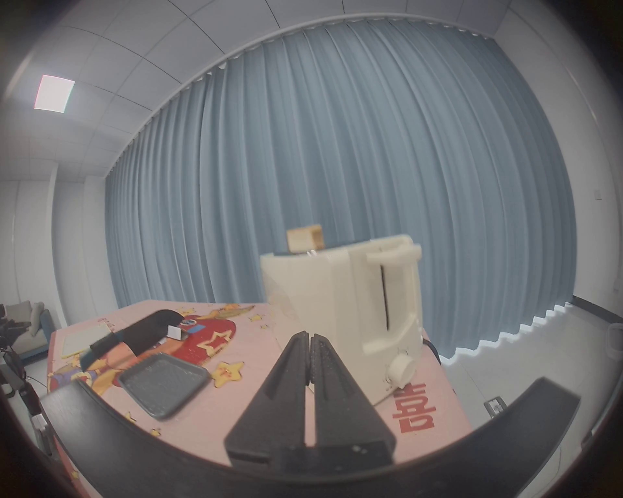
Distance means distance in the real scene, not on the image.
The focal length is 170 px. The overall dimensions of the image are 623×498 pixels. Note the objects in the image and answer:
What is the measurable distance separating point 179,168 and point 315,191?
4.140ft

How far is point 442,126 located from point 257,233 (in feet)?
4.393

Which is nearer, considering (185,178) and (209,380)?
(209,380)

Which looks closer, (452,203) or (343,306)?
(343,306)

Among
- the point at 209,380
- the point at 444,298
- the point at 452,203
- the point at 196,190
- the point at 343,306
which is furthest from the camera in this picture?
the point at 196,190

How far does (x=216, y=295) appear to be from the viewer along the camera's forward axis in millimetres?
1117

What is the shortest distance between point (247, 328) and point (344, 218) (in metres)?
0.746

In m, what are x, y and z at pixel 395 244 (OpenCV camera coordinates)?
(0.076, -0.004, 0.143)

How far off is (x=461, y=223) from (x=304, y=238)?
104.6 centimetres

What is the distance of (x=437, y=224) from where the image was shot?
2.640 feet

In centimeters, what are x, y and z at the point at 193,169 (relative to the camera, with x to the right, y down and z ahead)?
(-95.5, -64.3, 111.4)

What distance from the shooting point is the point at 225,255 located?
1141 mm

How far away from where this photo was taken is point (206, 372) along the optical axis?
185 millimetres

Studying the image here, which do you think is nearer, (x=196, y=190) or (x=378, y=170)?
(x=378, y=170)

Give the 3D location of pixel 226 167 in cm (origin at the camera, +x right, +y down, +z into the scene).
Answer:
(-60.9, -58.6, 105.9)

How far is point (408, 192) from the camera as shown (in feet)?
2.725

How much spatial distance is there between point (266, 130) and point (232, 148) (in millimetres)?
298

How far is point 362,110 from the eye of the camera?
2.665 feet

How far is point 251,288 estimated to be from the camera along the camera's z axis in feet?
3.677

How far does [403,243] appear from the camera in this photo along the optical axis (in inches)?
5.90

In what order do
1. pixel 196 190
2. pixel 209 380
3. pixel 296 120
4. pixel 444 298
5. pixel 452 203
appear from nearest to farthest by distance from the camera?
pixel 209 380 → pixel 452 203 → pixel 444 298 → pixel 296 120 → pixel 196 190

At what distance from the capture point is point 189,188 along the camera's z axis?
115.0 cm

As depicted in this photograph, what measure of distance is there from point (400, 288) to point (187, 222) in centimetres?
152.7
